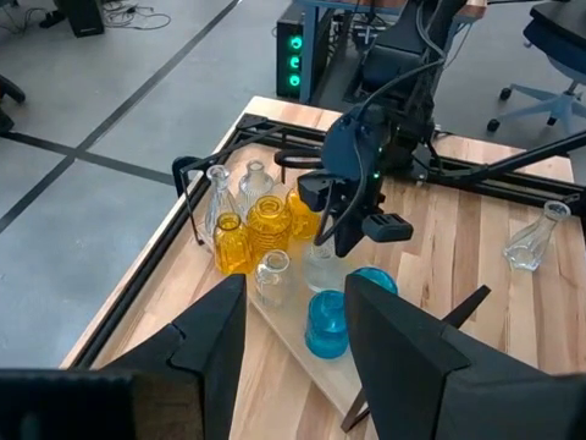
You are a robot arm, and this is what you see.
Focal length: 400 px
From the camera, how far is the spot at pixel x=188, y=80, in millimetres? That's 2777 millimetres.
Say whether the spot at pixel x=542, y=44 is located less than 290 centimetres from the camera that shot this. yes
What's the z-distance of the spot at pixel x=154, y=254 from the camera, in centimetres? The depth is 70.2 centimetres.
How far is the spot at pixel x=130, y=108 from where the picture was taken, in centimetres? Somewhere near 252.1 centimetres.
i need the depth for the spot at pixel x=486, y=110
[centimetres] Roughly 259.9 centimetres.
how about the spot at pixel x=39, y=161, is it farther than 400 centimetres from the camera no
